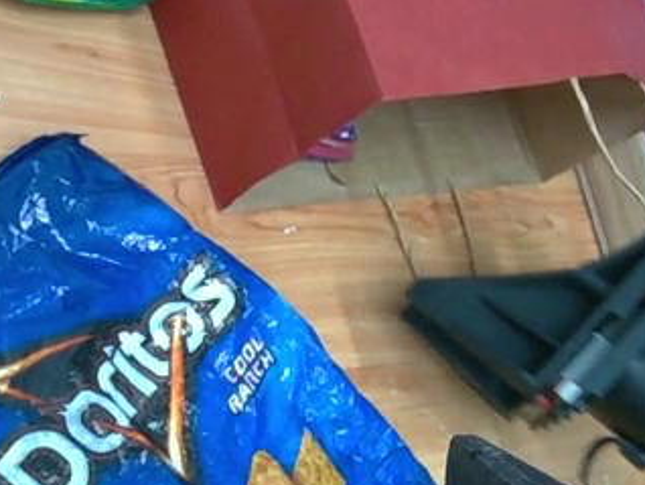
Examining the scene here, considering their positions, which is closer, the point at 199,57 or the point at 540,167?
the point at 199,57

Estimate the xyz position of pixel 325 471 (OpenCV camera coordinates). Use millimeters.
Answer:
(1, 102, 347)

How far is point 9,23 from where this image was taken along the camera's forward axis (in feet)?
1.20

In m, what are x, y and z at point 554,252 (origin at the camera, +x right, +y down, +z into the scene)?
(0.167, 0.009, 0.608)

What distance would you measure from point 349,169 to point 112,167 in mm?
174

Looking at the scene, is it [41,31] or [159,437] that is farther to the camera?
[41,31]

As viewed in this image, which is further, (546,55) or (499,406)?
(499,406)

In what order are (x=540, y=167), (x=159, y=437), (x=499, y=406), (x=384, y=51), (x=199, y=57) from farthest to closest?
1. (x=540, y=167)
2. (x=499, y=406)
3. (x=199, y=57)
4. (x=384, y=51)
5. (x=159, y=437)

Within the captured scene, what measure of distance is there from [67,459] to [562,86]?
471 millimetres

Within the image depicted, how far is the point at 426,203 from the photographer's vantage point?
1.726 feet

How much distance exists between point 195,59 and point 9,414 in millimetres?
209

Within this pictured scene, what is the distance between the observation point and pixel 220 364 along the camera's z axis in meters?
0.34

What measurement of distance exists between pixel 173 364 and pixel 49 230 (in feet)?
0.24

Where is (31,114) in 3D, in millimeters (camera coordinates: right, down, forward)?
(-132, -58, 353)

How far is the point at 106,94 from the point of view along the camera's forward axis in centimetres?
38.7

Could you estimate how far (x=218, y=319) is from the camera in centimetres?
34.4

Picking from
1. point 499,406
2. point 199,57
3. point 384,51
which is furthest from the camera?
point 499,406

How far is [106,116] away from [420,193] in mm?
222

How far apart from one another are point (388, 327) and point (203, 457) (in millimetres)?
171

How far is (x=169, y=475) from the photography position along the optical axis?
0.959ft

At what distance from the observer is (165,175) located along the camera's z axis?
0.39 meters

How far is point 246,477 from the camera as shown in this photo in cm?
32.1

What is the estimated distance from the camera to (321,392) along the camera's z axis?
371 millimetres
